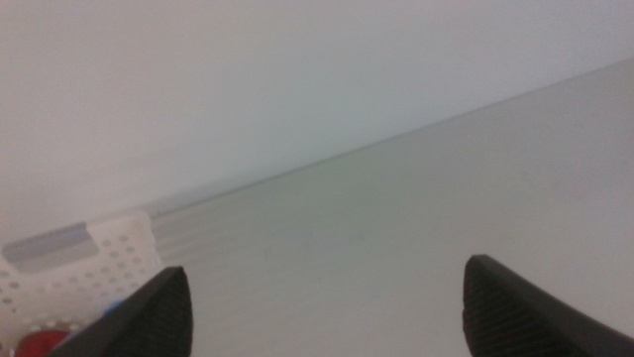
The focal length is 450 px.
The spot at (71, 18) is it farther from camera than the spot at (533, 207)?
Nope

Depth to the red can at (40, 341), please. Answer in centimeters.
42.6 centimeters

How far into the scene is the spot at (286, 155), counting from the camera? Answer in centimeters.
59.2 centimeters

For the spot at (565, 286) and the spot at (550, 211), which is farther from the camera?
The spot at (550, 211)

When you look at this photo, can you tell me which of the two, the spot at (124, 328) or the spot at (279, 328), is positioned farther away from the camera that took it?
The spot at (279, 328)

